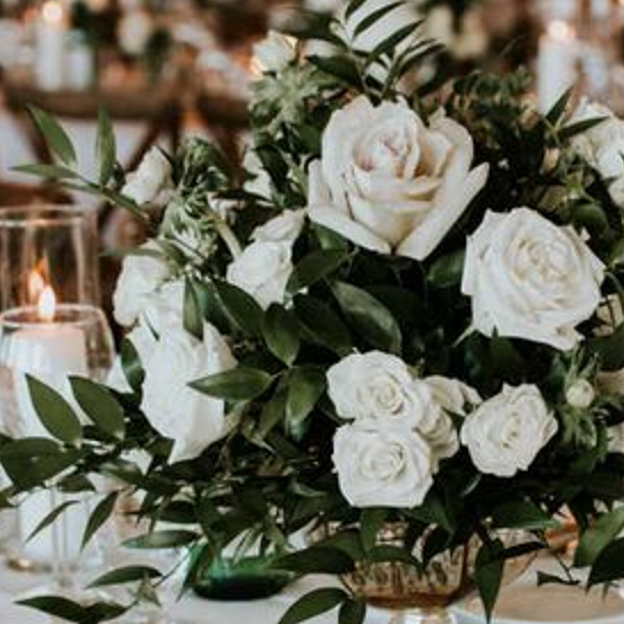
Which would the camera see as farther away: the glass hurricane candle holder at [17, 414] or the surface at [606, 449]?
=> glass hurricane candle holder at [17, 414]
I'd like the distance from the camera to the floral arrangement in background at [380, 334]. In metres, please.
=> 1.652
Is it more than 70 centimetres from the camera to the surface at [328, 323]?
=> yes
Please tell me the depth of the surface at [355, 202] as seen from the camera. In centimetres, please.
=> 163.0
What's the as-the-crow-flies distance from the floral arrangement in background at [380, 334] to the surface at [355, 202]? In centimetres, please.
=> 7.3
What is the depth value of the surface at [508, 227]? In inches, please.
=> 63.5
